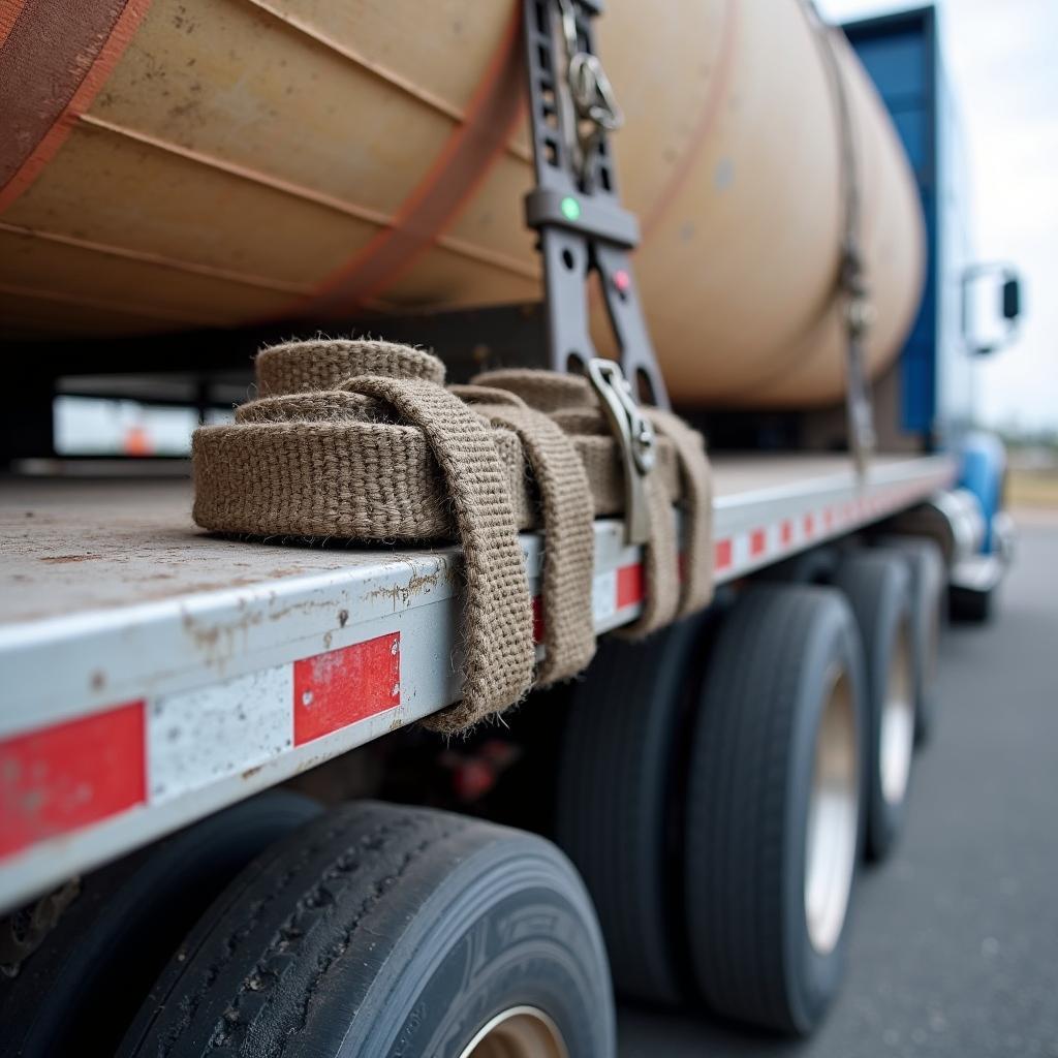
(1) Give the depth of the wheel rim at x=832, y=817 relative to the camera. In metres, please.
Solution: 3.633 metres
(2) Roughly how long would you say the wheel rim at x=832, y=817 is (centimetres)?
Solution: 64.7 centimetres
